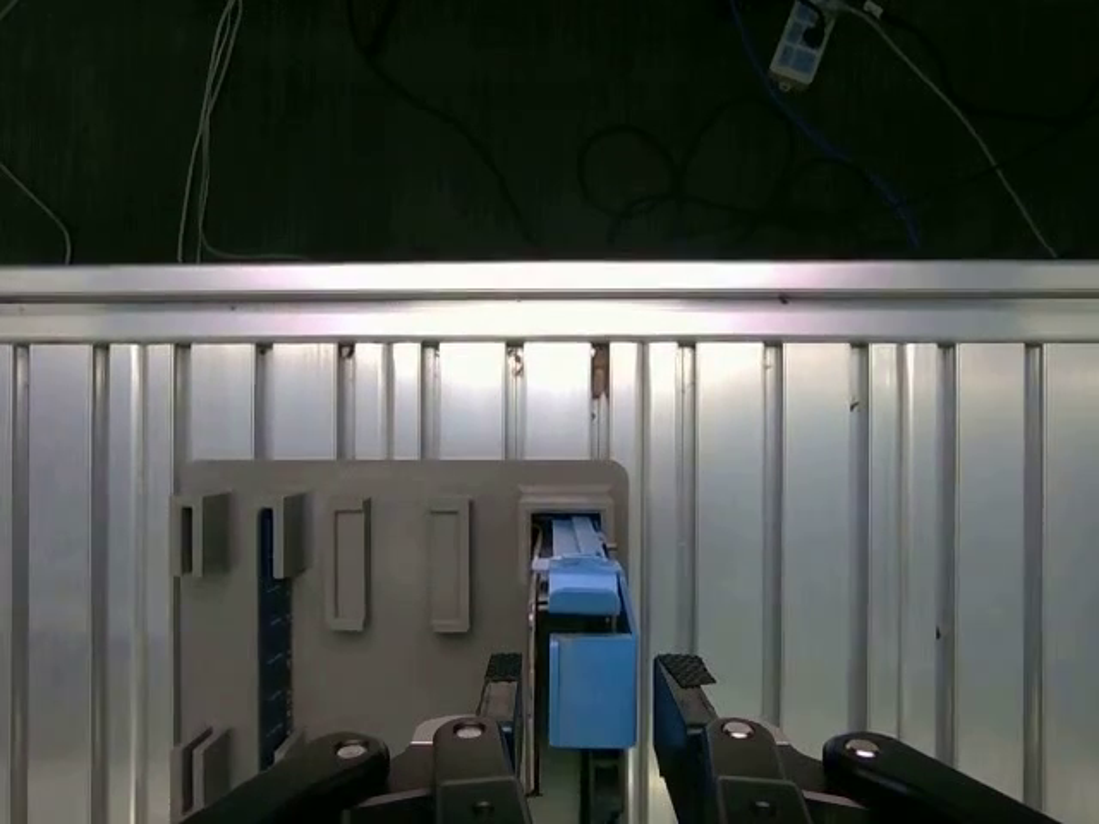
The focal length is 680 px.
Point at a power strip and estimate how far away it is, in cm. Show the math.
Pixel: (795, 60)
Edge pixels: (780, 42), (821, 56)
Size in the image = sqrt((821 - 780)^2 + (56 - 42)^2) = 43 px
True size: about 7.1 cm
Depth = focal length * true size / size in the image = 680 * 7.1 / 43 = 112.3 cm
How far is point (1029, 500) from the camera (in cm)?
31.3
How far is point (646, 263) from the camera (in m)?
0.317
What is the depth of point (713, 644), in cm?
31.5
